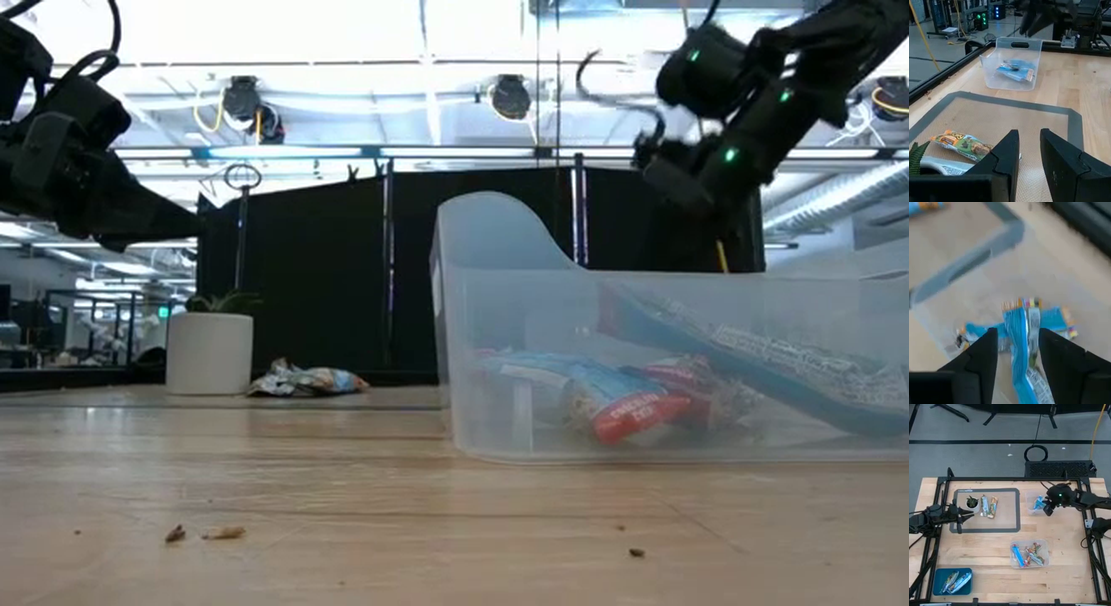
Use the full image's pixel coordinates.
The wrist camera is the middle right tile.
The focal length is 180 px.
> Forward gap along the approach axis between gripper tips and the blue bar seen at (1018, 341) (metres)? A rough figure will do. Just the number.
0.06
